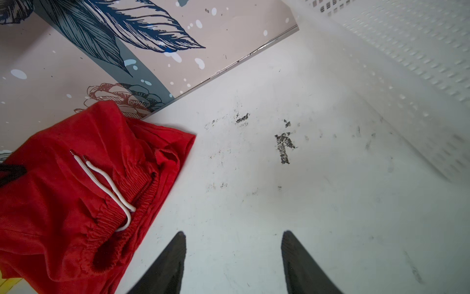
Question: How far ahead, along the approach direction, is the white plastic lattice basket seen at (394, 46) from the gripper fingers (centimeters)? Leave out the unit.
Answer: 19.9

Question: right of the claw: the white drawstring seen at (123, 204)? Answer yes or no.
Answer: No.

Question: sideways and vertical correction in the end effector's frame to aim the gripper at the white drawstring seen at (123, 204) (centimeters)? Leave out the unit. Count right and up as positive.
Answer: (-17.9, -11.6)

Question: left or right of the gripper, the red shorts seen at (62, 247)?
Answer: left

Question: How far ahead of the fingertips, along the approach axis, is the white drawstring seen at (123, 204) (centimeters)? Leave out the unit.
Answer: 14.0

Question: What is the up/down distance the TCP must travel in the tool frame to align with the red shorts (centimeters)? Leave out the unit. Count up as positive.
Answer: -15.0

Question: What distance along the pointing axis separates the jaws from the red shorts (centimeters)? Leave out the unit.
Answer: 9.5

